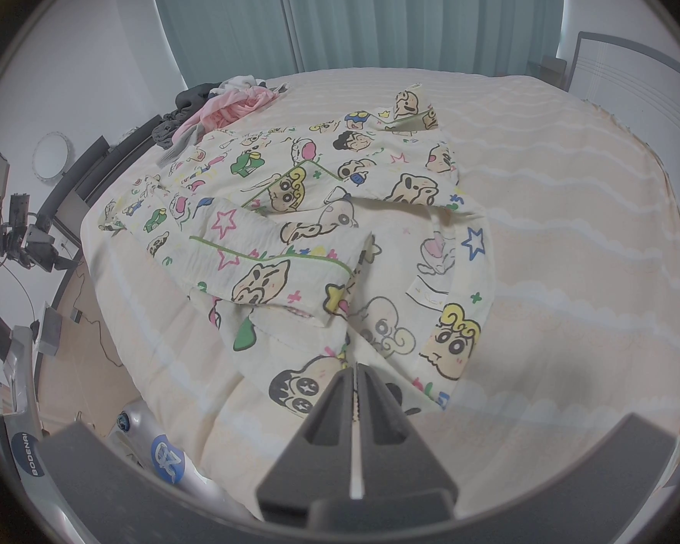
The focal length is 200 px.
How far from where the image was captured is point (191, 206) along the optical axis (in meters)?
0.20

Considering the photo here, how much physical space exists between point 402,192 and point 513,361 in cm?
14.7

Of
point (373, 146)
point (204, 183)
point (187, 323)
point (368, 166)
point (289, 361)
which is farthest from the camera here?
point (204, 183)

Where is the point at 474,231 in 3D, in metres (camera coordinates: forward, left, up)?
(0.129, -0.100, 0.030)

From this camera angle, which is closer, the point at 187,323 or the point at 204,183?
the point at 187,323

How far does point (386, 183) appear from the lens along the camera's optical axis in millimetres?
164

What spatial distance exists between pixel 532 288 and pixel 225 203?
0.26m

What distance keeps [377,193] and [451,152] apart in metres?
0.12

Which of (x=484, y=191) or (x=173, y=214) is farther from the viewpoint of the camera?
(x=173, y=214)

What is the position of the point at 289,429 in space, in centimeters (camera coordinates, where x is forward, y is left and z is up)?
(10.3, 3.2, -9.7)

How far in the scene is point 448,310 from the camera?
0.12 meters

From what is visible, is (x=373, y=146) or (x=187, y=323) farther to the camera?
(x=373, y=146)

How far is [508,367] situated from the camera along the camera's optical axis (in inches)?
3.52

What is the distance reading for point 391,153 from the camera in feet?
0.67

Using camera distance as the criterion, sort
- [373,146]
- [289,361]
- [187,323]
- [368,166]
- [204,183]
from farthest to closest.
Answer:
1. [204,183]
2. [373,146]
3. [368,166]
4. [187,323]
5. [289,361]

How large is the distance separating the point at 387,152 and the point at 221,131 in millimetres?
372

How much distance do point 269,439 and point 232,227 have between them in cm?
16.1

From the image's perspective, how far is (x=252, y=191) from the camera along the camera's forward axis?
0.21 meters

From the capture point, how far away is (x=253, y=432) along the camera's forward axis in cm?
10.4

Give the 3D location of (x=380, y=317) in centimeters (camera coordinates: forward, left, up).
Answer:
(12.6, -2.6, -2.9)

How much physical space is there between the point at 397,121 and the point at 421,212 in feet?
0.58

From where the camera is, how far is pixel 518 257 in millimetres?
123

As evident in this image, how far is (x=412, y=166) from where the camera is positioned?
168 millimetres
